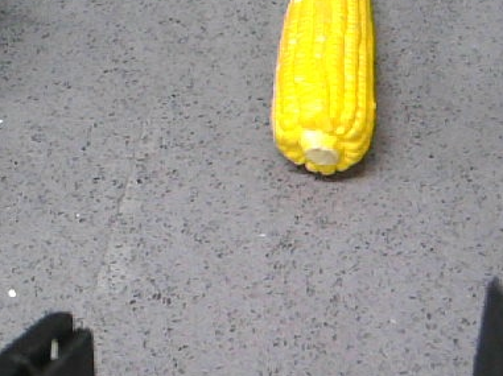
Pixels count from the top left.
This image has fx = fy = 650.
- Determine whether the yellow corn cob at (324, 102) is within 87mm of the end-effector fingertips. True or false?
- false
